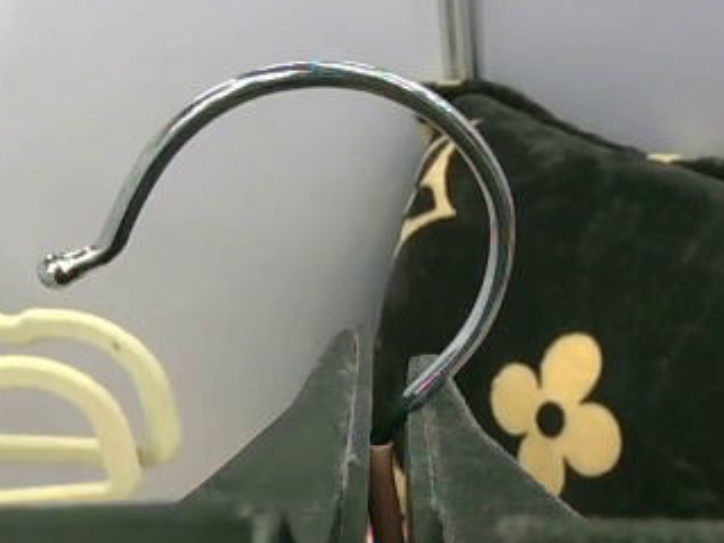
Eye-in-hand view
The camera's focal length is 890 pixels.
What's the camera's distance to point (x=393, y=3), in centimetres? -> 79.7 cm.
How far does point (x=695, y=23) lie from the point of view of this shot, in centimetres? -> About 68.9 cm from the camera.
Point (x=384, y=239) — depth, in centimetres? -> 88.5 cm or so.
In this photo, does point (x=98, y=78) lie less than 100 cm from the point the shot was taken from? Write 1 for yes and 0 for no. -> 1
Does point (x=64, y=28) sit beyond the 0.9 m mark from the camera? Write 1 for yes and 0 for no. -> 0
